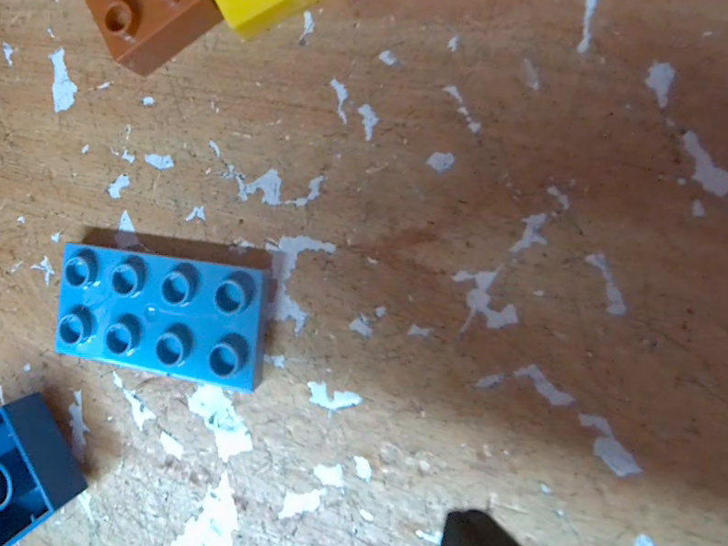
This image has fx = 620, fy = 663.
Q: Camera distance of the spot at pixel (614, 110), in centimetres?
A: 17.0 centimetres
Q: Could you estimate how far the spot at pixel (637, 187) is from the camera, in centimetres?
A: 17.1 centimetres
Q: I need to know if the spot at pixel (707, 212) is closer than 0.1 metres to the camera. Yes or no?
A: no
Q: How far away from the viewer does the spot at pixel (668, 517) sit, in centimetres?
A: 17.4 centimetres
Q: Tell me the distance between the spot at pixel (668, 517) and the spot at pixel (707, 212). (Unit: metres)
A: 0.066 metres
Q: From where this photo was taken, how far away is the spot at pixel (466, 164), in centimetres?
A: 17.3 centimetres
